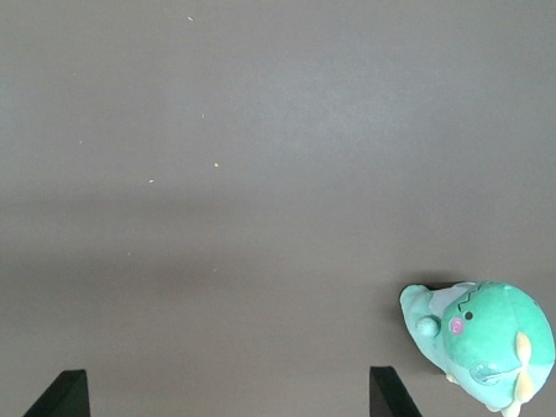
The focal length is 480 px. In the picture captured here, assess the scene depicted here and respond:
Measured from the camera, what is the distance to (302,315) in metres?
0.621

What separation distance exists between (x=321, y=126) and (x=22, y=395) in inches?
20.59

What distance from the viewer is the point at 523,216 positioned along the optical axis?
61.8 centimetres

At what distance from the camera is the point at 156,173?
58.8 cm

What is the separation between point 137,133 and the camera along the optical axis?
58.0 cm

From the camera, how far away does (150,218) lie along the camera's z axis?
595 mm

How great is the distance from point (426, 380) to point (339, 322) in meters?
0.144

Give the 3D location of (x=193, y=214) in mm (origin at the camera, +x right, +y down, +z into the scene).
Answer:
(-106, 7, 597)

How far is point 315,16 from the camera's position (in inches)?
22.53

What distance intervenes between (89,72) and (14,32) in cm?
10.1

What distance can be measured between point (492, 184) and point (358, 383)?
0.310 meters

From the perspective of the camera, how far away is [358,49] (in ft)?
1.903

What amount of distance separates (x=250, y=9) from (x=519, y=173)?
392 mm

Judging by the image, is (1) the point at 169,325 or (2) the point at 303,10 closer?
(2) the point at 303,10

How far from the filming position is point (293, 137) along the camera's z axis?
23.26 inches

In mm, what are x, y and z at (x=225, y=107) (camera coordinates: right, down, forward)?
(-64, -123, 582)

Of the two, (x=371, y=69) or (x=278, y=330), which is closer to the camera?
(x=371, y=69)

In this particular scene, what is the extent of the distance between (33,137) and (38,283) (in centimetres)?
18.5

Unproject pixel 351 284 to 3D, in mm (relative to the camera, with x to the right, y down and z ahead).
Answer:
(94, 97, 619)

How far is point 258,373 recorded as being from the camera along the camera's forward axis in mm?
629
